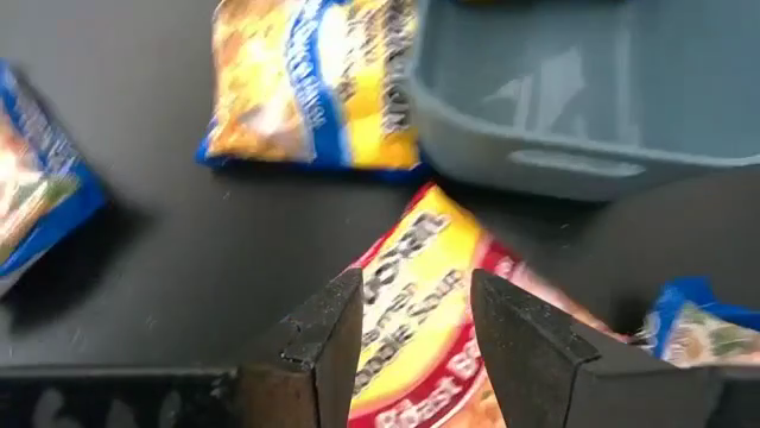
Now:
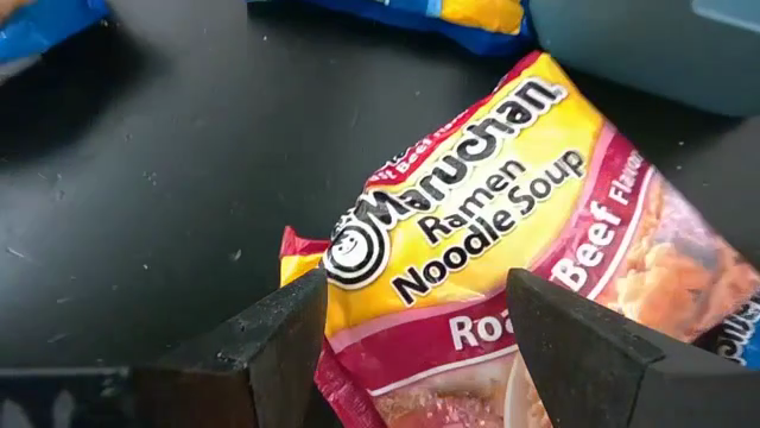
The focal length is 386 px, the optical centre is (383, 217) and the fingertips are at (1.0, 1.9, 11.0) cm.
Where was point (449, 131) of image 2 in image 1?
[368, 259]
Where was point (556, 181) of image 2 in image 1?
[444, 294]
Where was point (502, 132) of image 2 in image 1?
[404, 258]
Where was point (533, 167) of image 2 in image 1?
[427, 284]
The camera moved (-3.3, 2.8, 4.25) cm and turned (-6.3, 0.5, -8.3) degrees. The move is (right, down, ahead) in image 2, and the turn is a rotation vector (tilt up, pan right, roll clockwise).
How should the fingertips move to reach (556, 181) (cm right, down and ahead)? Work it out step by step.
Match in image 1: (444, 294)
Lens distortion: small
Corrected for the turn = (444, 294) rotated by (6.3, -0.5, 8.3) degrees = (431, 258)
Parallax in x = 431 - 556 = -125 px
Pixels from centre = 431 - 383 = 48 px
Depth = (focal length · move right - pixels from centre · move ahead) / parallax = (386 · (-3.3) - 48 · 4.25) / (-125) = (-1273.8 - 204) / (-125) = -1477.8 / (-125) = 11.8 cm
Right of the camera = (x - centre x) · depth / focal length = (556 - 383) · 11.8 / 386 = 5.3 cm
Down from the camera = (y - centre y) · depth / focal length = (181 - 217) · 11.8 / 386 = -1.1 cm
From the fingertips = (right, down, depth) - fingertips = (5.3, -1.1, 11.8) - (1.0, 1.9, 11.0) = (4.3, -3.0, 0.8) cm
Would closing now pinch that exact spot? no
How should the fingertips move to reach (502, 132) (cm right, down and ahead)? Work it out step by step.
Match in image 1: (404, 258)
Lens distortion: small
Corrected for the turn = (404, 258) rotated by (6.3, -0.5, 8.3) degrees = (397, 218)
Parallax in x = 397 - 502 = -105 px
Pixels from centre = 397 - 383 = 14 px
Depth = (focal length · move right - pixels from centre · move ahead) / parallax = (386 · (-3.3) - 14 · 4.25) / (-105) = (-1273.8 - 59.5) / (-105) = -1333.3 / (-105) = 12.7 cm
Right of the camera = (x - centre x) · depth / focal length = (502 - 383) · 12.7 / 386 = 3.9 cm
Down from the camera = (y - centre y) · depth / focal length = (132 - 217) · 12.7 / 386 = -2.8 cm
From the fingertips = (right, down, depth) - fingertips = (3.9, -2.8, 12.7) - (1.0, 1.9, 11.0) = (2.9, -4.7, 1.7) cm
Would closing now pinch that exact spot? no
